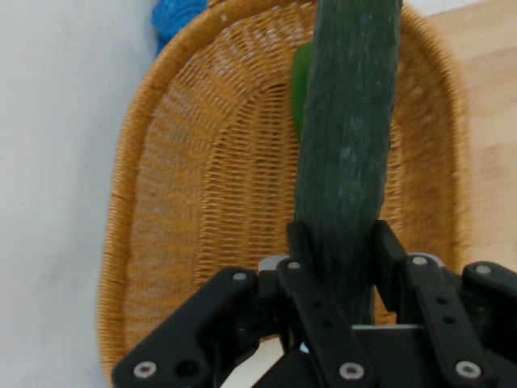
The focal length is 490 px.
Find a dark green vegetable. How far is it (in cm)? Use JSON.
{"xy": [350, 93], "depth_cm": 18.2}
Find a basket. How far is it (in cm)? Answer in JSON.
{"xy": [205, 175], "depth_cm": 44.7}
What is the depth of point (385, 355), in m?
0.108
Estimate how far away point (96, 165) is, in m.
0.541
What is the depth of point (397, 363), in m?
0.105
